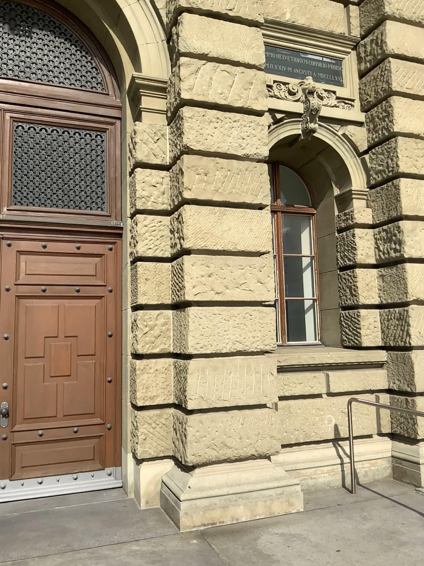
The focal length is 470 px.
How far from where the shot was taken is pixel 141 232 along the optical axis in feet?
16.3

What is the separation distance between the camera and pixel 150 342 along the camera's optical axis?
4855 millimetres

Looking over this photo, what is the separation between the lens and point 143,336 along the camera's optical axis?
4871 mm

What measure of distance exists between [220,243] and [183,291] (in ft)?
2.03

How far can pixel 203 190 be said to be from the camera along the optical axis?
4750 millimetres

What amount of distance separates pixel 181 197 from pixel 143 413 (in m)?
2.19

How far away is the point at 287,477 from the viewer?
14.9 ft

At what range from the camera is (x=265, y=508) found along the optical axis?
434cm

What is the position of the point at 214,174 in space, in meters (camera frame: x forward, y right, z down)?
(4.80, 0.03, -1.04)

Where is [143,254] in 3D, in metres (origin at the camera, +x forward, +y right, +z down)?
(4.91, -0.71, -0.24)

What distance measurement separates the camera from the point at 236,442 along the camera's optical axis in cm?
450

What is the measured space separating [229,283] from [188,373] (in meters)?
0.97

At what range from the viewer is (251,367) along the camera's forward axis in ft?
15.2

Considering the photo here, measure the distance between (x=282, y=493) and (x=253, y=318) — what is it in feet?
5.45

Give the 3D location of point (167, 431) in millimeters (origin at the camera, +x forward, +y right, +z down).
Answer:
(4695, -432, 1538)

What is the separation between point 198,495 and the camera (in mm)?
4121
